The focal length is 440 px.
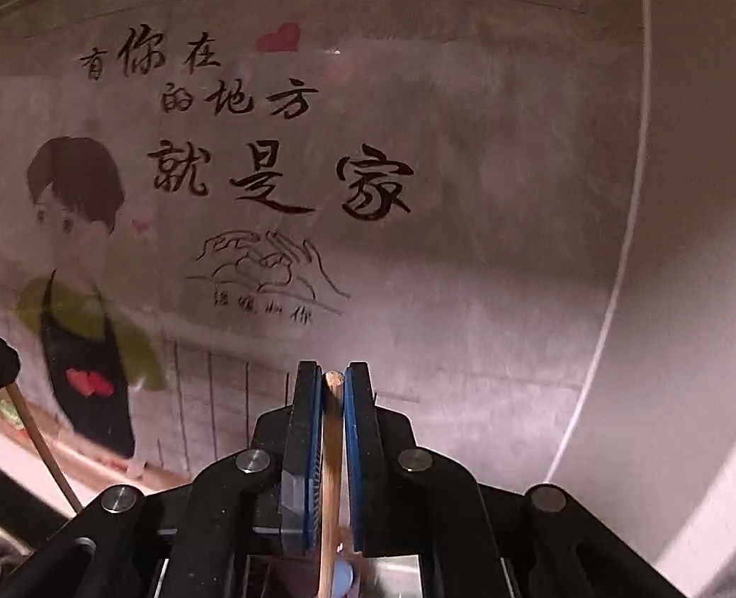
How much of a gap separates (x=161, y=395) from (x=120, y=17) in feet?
1.31

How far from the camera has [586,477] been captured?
0.30m

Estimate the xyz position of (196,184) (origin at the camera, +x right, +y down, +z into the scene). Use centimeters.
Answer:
(-14.6, -9.7, 34.4)

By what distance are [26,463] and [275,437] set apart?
2.422ft

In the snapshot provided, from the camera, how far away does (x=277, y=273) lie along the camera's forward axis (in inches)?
14.07

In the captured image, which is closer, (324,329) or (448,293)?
(448,293)

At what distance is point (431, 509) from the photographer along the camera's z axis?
0.231 ft

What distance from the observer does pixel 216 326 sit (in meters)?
0.39

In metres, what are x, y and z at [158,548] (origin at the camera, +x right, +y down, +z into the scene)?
(-0.037, 0.047, 0.064)

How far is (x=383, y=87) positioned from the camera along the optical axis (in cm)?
29.1

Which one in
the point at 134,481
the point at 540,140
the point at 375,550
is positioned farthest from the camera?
the point at 134,481

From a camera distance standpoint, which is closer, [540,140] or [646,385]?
[646,385]

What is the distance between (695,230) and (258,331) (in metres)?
0.35

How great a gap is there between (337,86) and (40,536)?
66.5 cm

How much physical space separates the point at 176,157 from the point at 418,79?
0.21 meters

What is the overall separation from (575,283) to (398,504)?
0.950 ft

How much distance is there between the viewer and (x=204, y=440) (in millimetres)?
445

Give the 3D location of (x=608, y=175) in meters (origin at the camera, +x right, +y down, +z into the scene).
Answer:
(0.182, -0.088, 0.282)

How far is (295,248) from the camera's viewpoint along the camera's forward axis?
34.7cm

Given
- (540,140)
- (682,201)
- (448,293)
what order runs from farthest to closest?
(448,293) > (540,140) > (682,201)

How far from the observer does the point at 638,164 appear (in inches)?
10.74

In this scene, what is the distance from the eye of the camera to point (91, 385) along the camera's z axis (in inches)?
18.11
